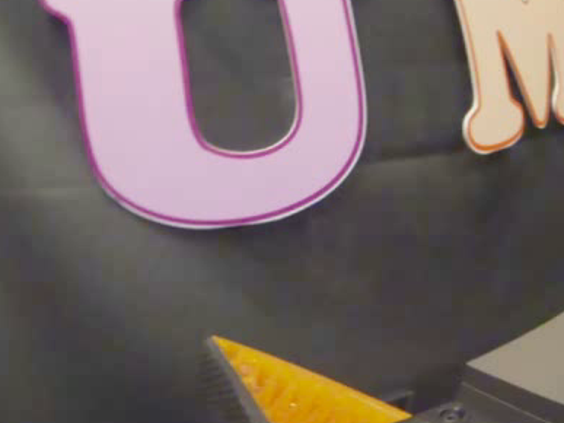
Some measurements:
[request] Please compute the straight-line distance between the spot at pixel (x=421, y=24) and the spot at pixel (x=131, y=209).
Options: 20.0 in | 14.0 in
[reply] 14.0 in
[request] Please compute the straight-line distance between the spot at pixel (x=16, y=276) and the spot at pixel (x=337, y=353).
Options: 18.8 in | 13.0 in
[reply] 13.0 in
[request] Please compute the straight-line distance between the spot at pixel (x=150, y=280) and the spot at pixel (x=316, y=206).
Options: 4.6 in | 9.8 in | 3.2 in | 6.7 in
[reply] 6.7 in
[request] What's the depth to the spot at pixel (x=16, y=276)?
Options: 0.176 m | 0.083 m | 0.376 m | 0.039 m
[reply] 0.376 m
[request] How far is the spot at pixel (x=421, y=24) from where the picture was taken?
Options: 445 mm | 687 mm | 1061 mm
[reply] 445 mm
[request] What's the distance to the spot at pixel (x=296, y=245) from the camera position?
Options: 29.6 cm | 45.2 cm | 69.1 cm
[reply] 45.2 cm
